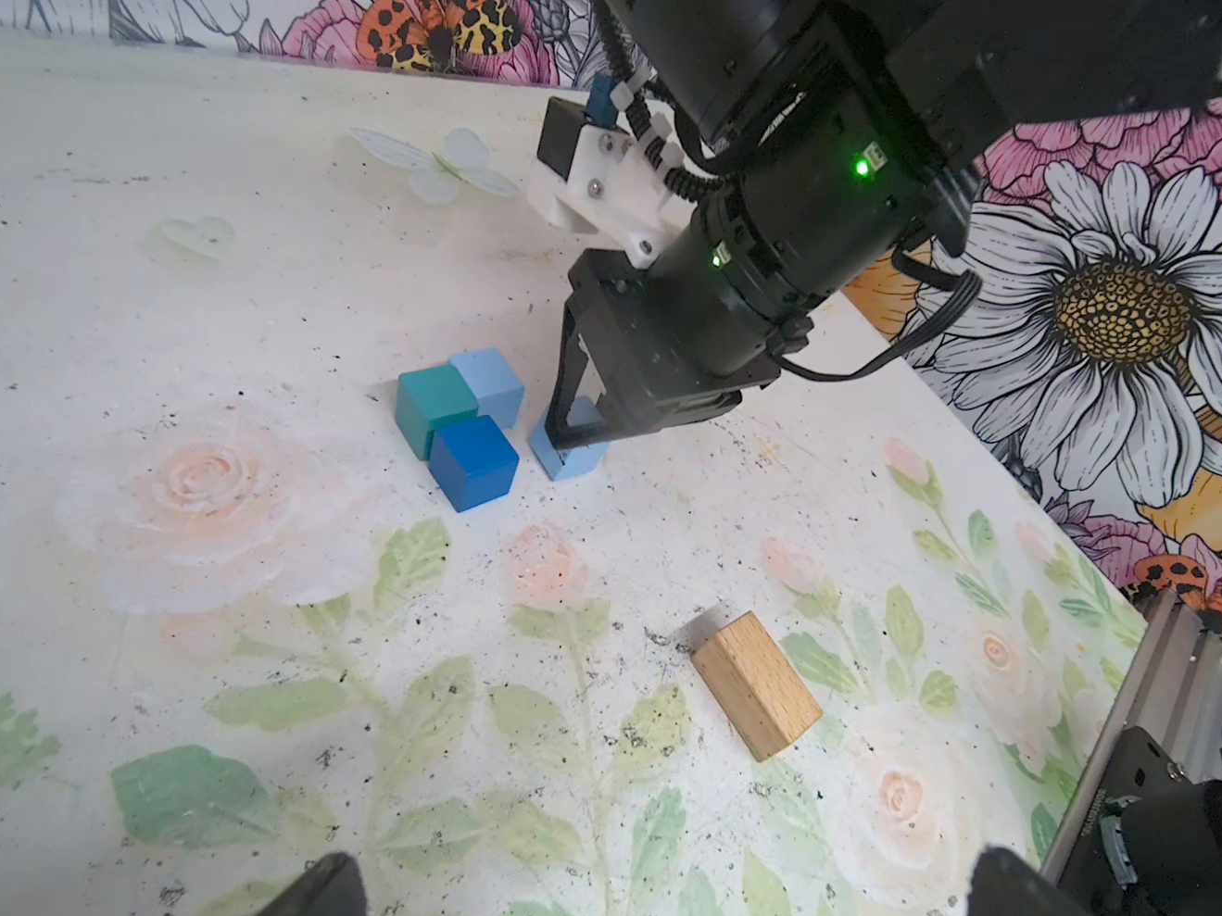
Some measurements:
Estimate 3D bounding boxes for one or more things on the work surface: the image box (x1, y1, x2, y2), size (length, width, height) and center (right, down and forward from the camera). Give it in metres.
1. wooden block: [693, 611, 823, 761]; [0.058, 0.030, 0.029]; [0.070, 0.111, 0.300] m
2. green block: [396, 365, 478, 460]; [0.034, 0.031, 0.031]; [-0.090, -0.015, 0.338] m

